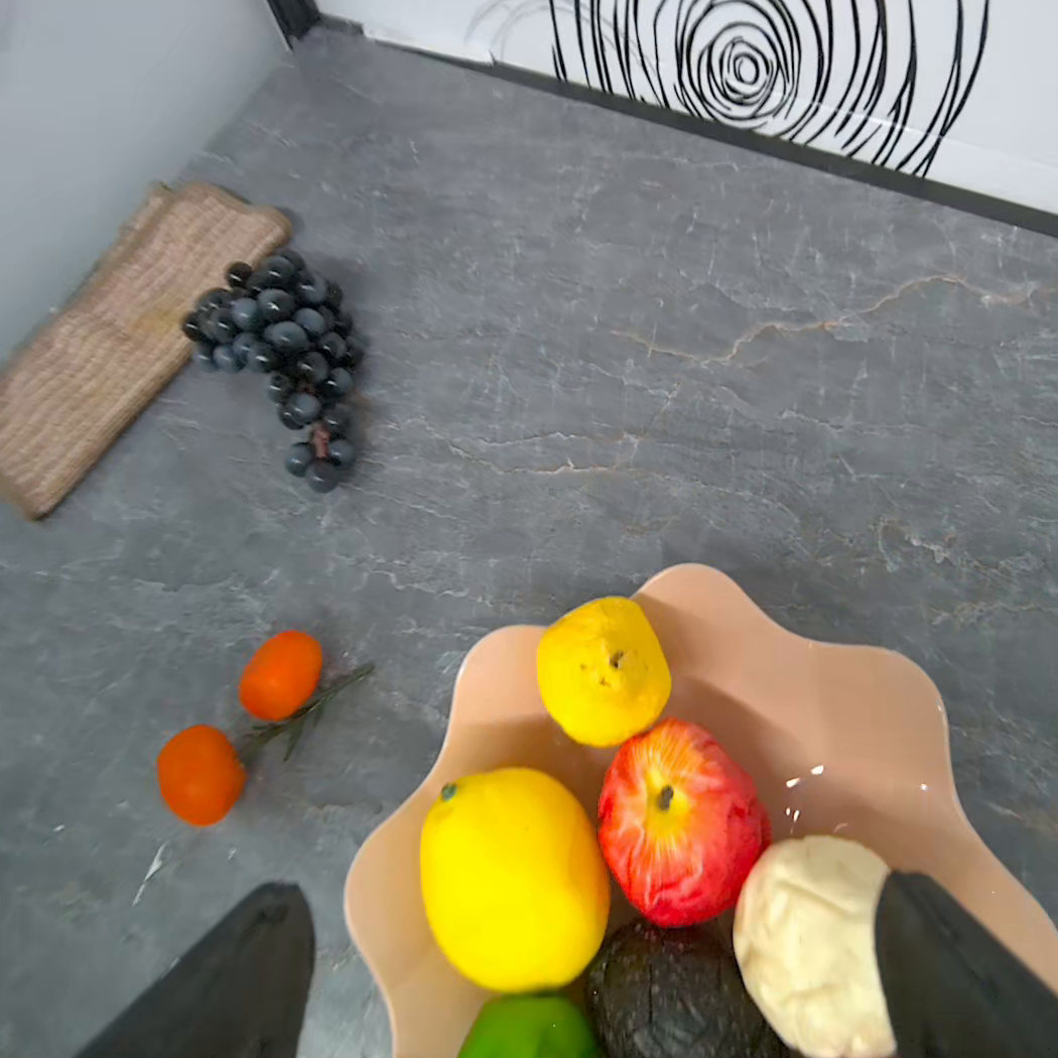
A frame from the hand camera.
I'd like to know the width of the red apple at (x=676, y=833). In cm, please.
~6.2 centimetres.
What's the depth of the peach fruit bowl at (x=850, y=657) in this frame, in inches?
~11.0 inches.
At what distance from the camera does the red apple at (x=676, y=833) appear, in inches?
~9.8 inches.
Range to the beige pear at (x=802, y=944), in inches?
~8.7 inches.
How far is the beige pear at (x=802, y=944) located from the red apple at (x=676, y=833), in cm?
~5.2 centimetres.
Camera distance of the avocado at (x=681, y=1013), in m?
~0.236 metres.
